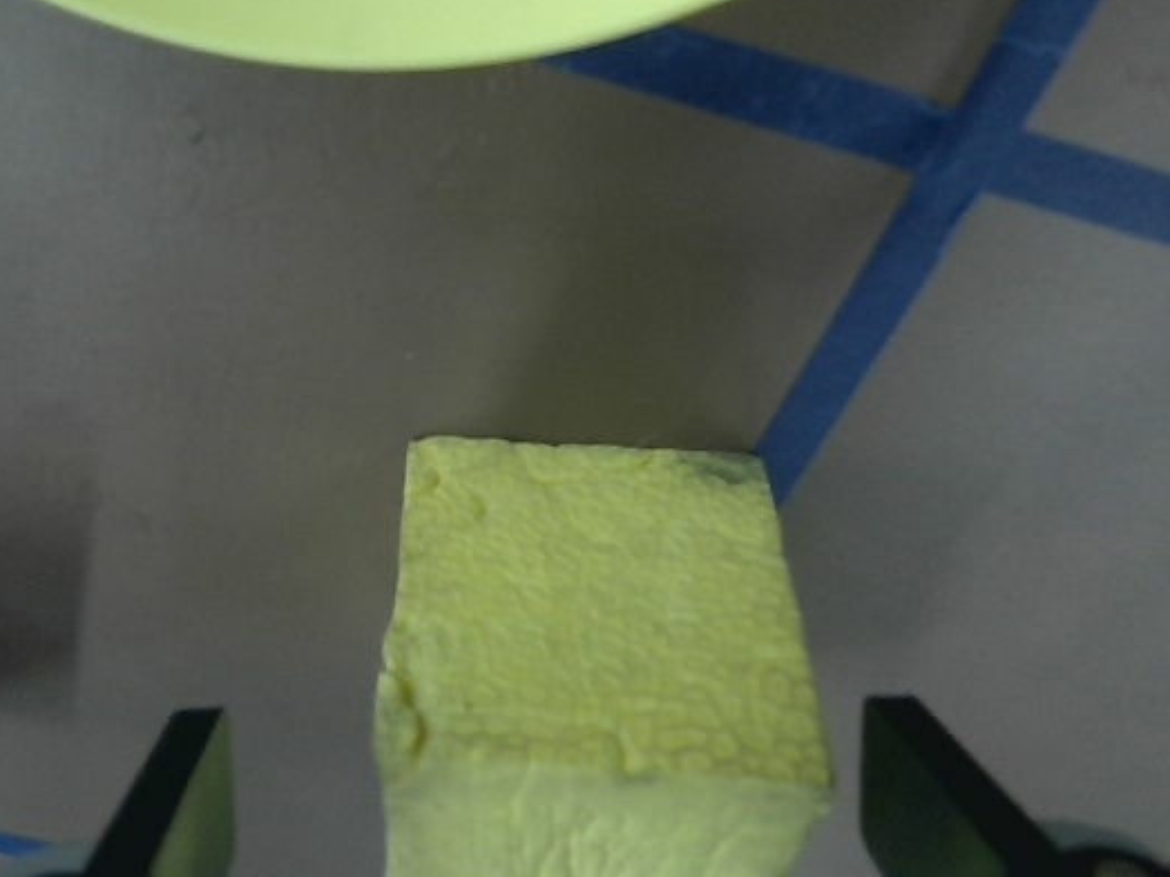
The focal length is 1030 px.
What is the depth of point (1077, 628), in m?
0.194
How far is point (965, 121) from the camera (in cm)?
13.9
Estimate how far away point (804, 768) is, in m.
0.128
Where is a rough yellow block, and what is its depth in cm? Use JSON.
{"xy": [597, 704], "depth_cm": 13.4}
